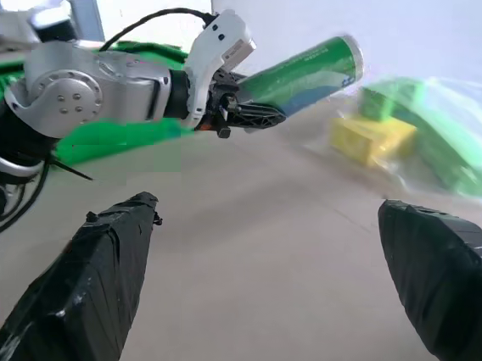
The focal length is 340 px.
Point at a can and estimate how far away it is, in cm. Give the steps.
Position in the image: (322, 70)
Endpoints: (256, 102), (360, 53)
Size in pixels = sqrt((360 - 256)^2 + (102 - 53)^2) = 115 px
Real size: about 13.2 cm
Distance from the camera = focal length * real size / size in pixels = 340 * 13.2 / 115 = 39.0 cm
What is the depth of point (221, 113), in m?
0.347
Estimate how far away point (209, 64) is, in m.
0.308
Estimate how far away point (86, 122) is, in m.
0.287
